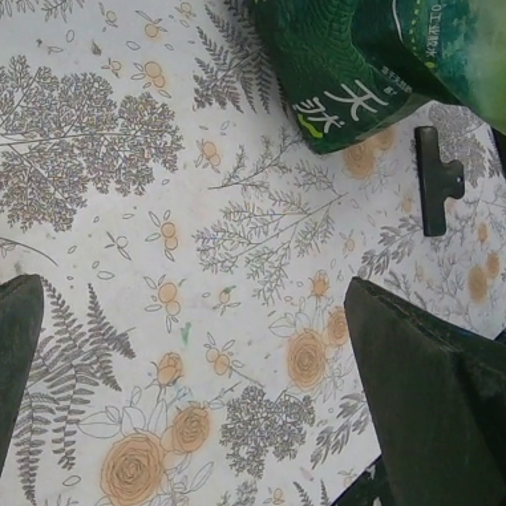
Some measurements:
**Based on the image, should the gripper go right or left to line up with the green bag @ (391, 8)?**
right

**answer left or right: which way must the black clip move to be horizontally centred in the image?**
left

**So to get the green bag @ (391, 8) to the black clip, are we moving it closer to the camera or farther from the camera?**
farther

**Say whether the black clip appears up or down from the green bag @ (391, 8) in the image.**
down

